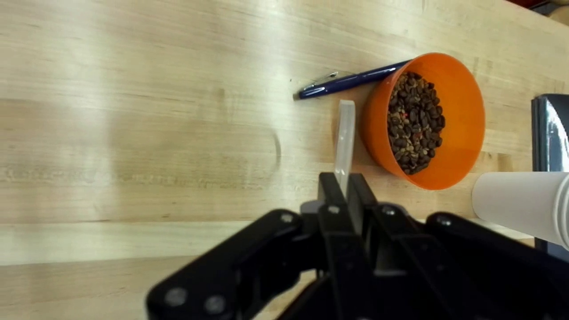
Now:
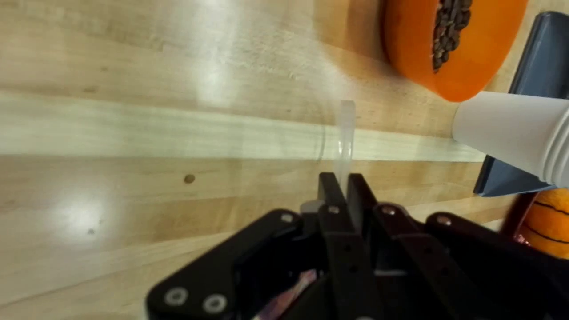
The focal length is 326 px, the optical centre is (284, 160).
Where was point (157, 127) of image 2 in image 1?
[209, 234]
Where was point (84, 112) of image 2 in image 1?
[167, 229]
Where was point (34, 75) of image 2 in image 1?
[142, 212]
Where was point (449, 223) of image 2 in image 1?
on the gripper
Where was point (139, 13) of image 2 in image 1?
[196, 169]
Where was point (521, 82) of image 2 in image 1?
[541, 156]
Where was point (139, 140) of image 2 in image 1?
[199, 243]
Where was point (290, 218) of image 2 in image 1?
on the gripper
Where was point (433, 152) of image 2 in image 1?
hidden
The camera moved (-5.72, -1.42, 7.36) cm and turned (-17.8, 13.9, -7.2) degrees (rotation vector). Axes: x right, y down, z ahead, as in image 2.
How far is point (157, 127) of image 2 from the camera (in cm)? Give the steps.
Match in image 1: (209, 234)
Lens distortion: small
With the camera's turn undone = (209, 234) rotated by (17.8, -13.9, 7.2) degrees = (118, 117)
Shift in x = 118 − 157 = -39 px
Pixels from centre = 118 − 284 = -166 px
Depth = (focal length × move right − pixels from centre × move ahead) ÷ shift = (326 × (-5.72) − (-166) × 7.36) ÷ (-39) = (-1864.72 − (-1221.76)) ÷ (-39) = -642.96 ÷ (-39) = 16.5 cm
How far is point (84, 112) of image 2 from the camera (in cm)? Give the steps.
Match in image 1: (167, 229)
Lens distortion: small
With the camera's turn undone = (167, 229) rotated by (17.8, -13.9, 7.2) degrees = (66, 106)
Shift in x = 66 − 84 = -18 px
Pixels from centre = 66 − 284 = -218 px
Depth = (focal length × move right − pixels from centre × move ahead) ÷ shift = (326 × (-5.72) − (-218) × 7.36) ÷ (-18) = (-1864.72 − (-1604.48)) ÷ (-18) = -260.24 ÷ (-18) = 14.5 cm
